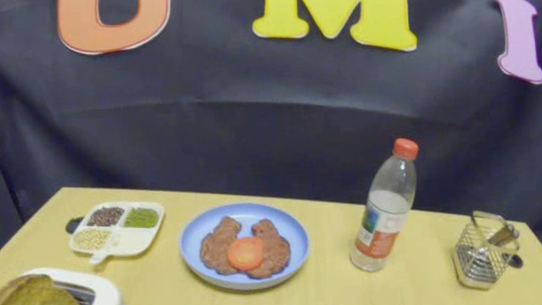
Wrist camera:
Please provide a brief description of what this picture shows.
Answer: The picture shows a light wooden table holding a blue plate of food, a divided white dish, a clear bottle and a small wire basket, in front of a dark backdrop with colourful letter shapes.
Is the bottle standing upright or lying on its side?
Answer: The bottle is standing upright.
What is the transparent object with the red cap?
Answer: It is a plastic bottle.
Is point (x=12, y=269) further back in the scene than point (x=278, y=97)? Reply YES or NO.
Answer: NO
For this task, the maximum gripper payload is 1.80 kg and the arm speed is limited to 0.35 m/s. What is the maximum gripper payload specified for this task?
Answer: The maximum gripper payload is 1.80 kg.
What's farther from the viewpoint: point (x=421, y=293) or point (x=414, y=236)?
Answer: point (x=414, y=236)
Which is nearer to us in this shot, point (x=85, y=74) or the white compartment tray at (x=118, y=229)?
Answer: white compartment tray at (x=118, y=229)
